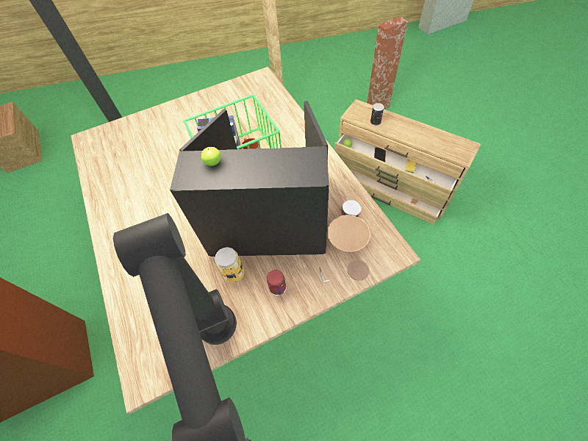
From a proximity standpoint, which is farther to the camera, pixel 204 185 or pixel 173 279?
pixel 204 185

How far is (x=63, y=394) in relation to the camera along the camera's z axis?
191.6cm

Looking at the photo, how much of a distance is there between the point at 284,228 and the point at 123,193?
0.90 metres

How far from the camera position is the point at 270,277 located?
1.27 meters

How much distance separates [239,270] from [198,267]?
0.695ft

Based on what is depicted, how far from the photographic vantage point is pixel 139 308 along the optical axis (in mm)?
1344

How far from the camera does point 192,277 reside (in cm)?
92.4

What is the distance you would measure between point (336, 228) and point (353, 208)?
121 mm

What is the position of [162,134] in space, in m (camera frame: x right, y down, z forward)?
(-0.711, -0.465, 1.863)

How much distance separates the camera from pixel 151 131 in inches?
74.02

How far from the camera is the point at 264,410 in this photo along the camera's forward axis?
1818 mm

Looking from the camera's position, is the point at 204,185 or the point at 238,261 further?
the point at 238,261

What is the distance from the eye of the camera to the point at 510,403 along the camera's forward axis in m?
1.77

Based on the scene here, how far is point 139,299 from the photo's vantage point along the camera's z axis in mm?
1363

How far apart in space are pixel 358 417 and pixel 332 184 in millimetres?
1202

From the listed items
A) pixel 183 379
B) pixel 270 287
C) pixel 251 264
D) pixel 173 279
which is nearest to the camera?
pixel 183 379

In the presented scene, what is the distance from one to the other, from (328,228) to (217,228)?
46.4 centimetres

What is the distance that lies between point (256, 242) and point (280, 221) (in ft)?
0.59

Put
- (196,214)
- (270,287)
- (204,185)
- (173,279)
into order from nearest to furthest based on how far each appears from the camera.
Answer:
(173,279)
(204,185)
(196,214)
(270,287)

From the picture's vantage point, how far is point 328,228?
1.44m

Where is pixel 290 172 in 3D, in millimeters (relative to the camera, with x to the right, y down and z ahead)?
(-10, -150, 1080)

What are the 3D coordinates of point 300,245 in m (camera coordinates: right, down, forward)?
(0.028, 0.100, 1.363)
